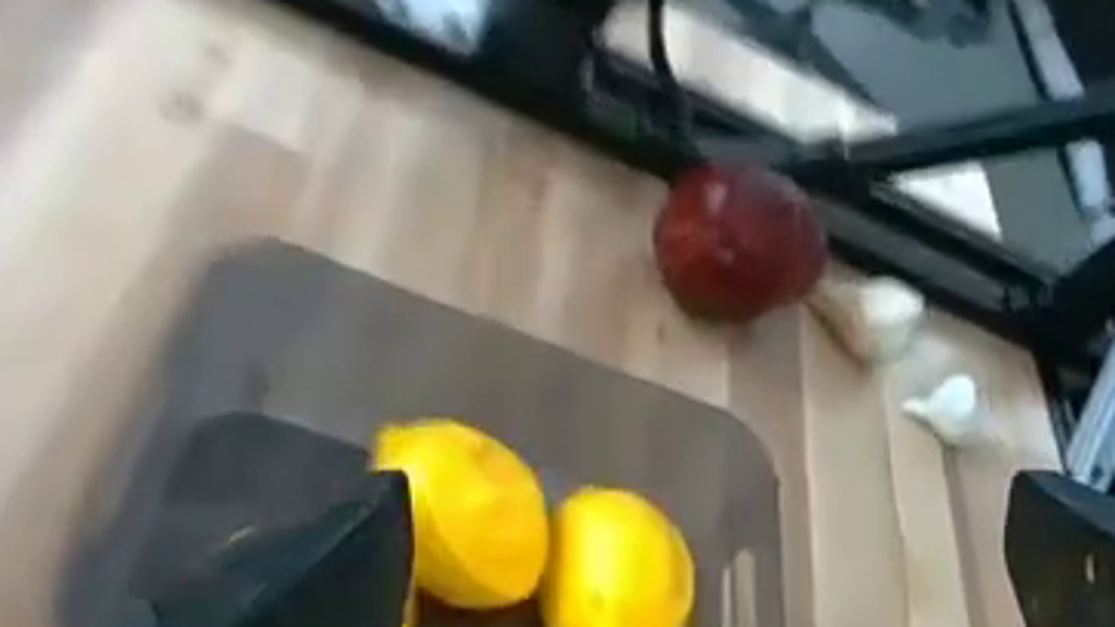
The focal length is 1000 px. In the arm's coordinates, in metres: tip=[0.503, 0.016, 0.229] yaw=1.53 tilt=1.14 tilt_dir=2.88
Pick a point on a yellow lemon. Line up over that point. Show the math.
Yellow lemon: pixel (477, 490)
Going straight down, the gripper lands: below the picture
Gap right in the picture ≈ 0.020 m
Gap up in the picture ≈ 0.122 m
Picture right, in the arm's axes = (cos(yaw), sin(yaw)) = (cos(1.53), sin(1.53)) = (0.041, 0.999)
Picture up, in the arm's axes = (-sin(yaw), cos(yaw)) = (-0.999, 0.041)
Move = gap right × picture right + gap up × picture up = 0.020 × (0.041, 0.999) + 0.122 × (-0.999, 0.041) = (-0.121, 0.025) m
Target = tip + move = (0.503, 0.016) + (-0.121, 0.025) = (0.382, 0.041) m
Length of the move = √((-0.121)² + 0.025²) = 0.124 m
Lined up before moving (within 0.02 m)? 0.124 ≥ 0.02, so no
